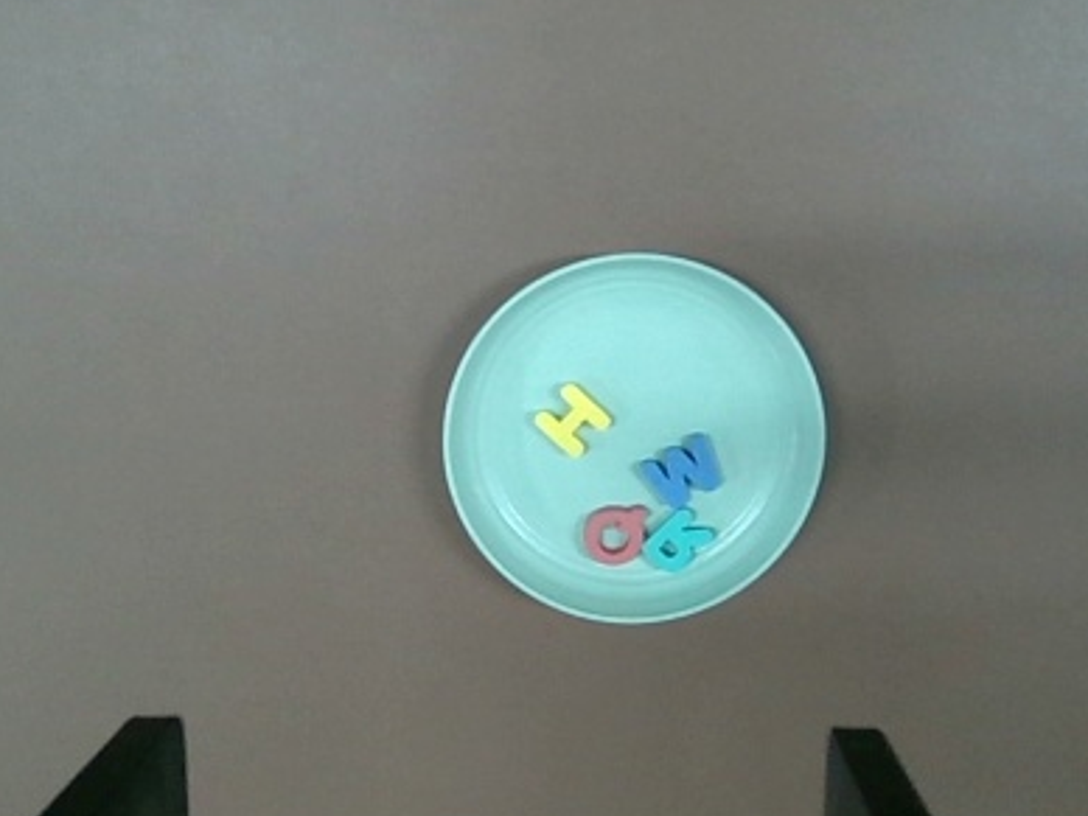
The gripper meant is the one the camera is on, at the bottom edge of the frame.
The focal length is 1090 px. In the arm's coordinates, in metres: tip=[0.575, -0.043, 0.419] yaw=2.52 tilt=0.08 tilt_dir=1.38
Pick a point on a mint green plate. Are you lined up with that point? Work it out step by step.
Mint green plate: at (685, 357)
Spot straight below the gripper: (532, 360)
Offset right in the picture ≈ 0.082 m
Offset up in the picture ≈ 0.000 m
Picture right, in the arm's axes = (cos(yaw), sin(yaw)) = (cos(2.52), sin(2.52)) = (-0.813, 0.582)
Picture up, in the arm's axes = (-sin(yaw), cos(yaw)) = (-0.582, -0.813)
Move = offset right * picture right + offset up * picture up = 0.082 * (-0.813, 0.582) + 0.000 * (-0.582, -0.813) = (-0.067, 0.048) m
New position = tip + move = (0.575, -0.043) + (-0.067, 0.048) = (0.508, 0.005) m
Length of the move = sqrt((-0.067)^2 + 0.048^2) = 0.082 m
Lined up (within 0.02 m)? 0.082 >= 0.02, so no
